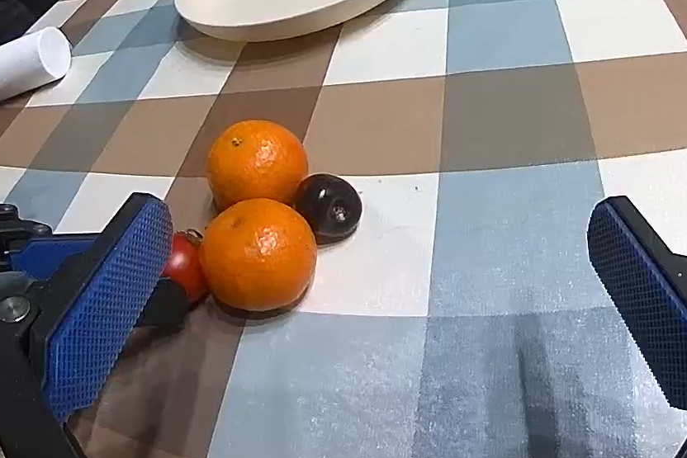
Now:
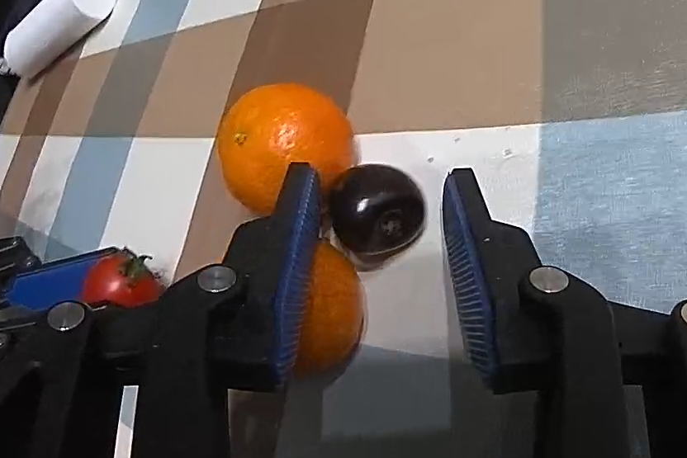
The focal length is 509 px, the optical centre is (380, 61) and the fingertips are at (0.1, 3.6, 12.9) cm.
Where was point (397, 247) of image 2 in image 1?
[339, 234]
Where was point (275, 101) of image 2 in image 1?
[262, 131]
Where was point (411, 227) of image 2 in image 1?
[351, 223]
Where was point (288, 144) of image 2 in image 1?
[270, 155]
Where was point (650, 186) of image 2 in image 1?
[513, 208]
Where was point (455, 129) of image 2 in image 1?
[378, 176]
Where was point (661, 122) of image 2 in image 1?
[522, 172]
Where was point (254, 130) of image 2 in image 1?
[248, 137]
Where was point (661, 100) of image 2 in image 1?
[522, 160]
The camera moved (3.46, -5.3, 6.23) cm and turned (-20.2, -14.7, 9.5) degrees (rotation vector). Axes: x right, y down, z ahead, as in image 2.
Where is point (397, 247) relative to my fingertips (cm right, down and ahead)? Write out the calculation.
Match in image 1: (339, 234)
Lens distortion: small
With the camera's turn undone = (339, 234) rotated by (20.2, 14.7, -9.5) degrees = (484, 43)
Parallax in y = 43 - 247 = -204 px
Pixels from centre = 43 - 61 = -18 px
Depth = (focal length · move down - pixels from centre · move ahead) / parallax = (509 · (-5.3) - (-18) · 6.23) / (-204) = (-2697.7 - (-112.14)) / (-204) = -2585.56 / (-204) = 12.7 cm
Right of the camera ≈ 0.4 cm
Down from the camera ≈ 4.9 cm
From the fingertips = (right, down, depth) - fingertips = (0.4, 4.9, 12.7) - (0.1, 3.6, 12.9) = (0.3, 1.3, -0.2) cm
Between the fingers? maybe
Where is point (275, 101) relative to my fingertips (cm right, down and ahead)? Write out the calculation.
Match in image 1: (262, 131)
Lens distortion: small
With the camera's turn undone = (262, 131) rotated by (20.2, 14.7, -9.5) degrees = (393, -43)
Parallax in y = -43 - 101 = -144 px
Pixels from centre = -43 - 61 = -104 px
Depth = (focal length · move down - pixels from centre · move ahead) / parallax = (509 · (-5.3) - (-104) · 6.23) / (-144) = (-2697.7 - (-647.92)) / (-144) = -2049.78 / (-144) = 14.2 cm
Right of the camera = (x - centre x) · depth / focal length = (275 - 380) · 14.2 / 509 = -2.9 cm
Down from the camera = (y - centre y) · depth / focal length = (101 - 61) · 14.2 / 509 = 1.1 cm
From the fingertips = (right, down, depth) - fingertips = (-2.9, 1.1, 14.2) - (0.1, 3.6, 12.9) = (-3.0, -2.5, 1.3) cm
Between the fingers? no
